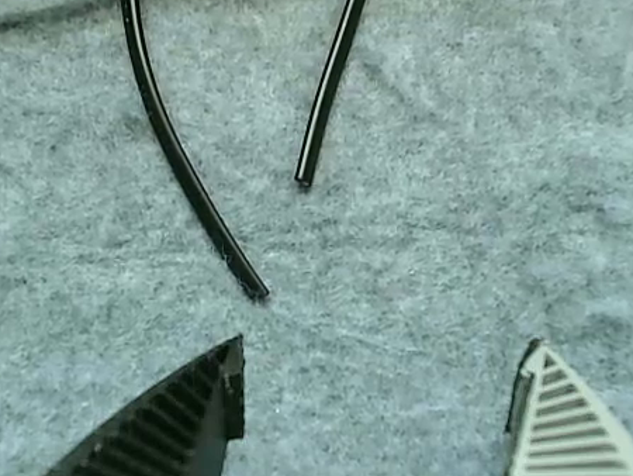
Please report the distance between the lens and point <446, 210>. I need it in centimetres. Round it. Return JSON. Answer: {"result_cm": 16}
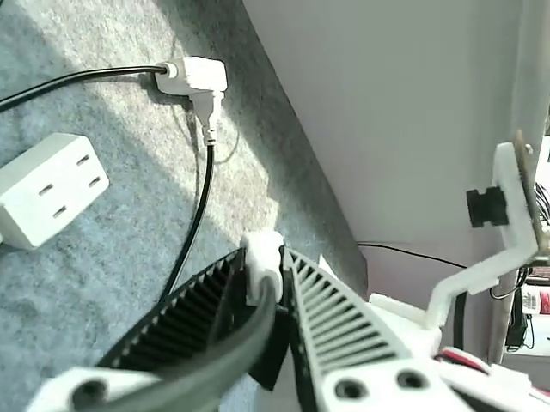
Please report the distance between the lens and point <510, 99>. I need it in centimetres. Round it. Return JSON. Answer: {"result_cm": 41}
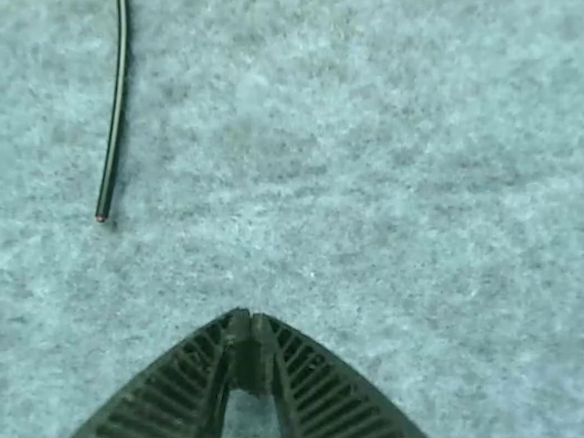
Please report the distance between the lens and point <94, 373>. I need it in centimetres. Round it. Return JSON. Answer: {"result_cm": 13}
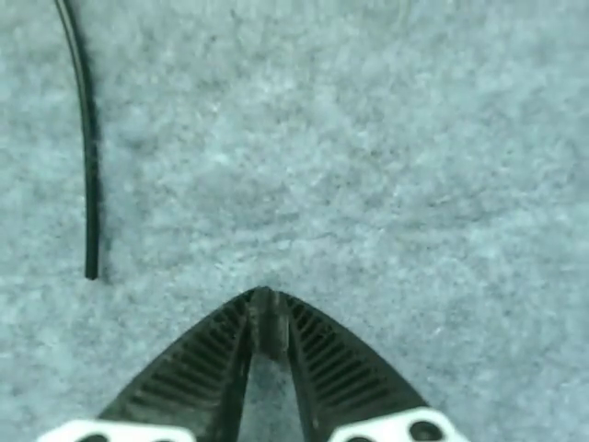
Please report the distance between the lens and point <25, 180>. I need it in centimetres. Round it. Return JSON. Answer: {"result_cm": 12}
